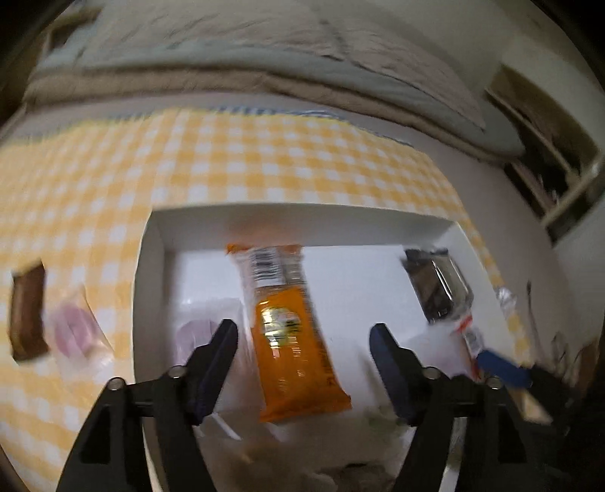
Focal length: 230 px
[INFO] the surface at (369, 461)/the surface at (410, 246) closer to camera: The surface at (369, 461).
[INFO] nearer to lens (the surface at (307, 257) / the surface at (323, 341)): The surface at (323, 341).
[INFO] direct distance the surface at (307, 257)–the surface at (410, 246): 11.4 centimeters.
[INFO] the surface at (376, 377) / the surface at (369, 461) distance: 6.3 centimeters.
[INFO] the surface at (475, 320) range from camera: 20.1 centimeters.
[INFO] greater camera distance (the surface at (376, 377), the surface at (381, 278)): The surface at (381, 278).
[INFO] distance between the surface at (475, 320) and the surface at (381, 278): 13.0 centimeters.
